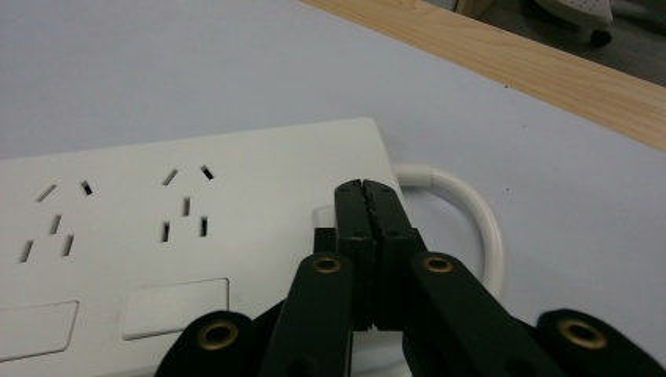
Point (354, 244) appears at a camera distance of 6.9 centimeters.
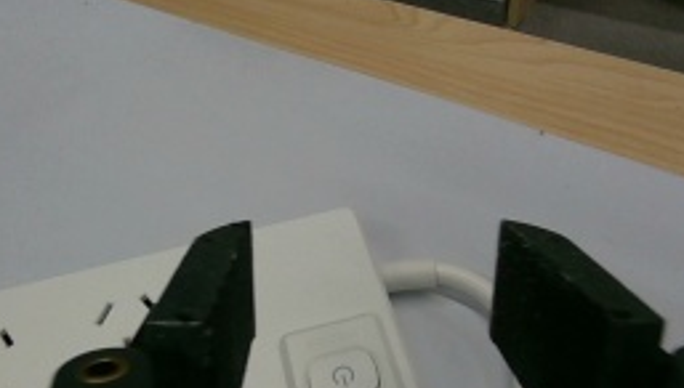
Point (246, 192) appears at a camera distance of 23.6 centimeters.
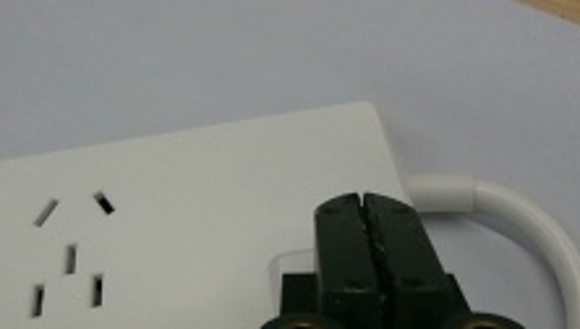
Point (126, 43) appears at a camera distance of 21.4 centimeters.
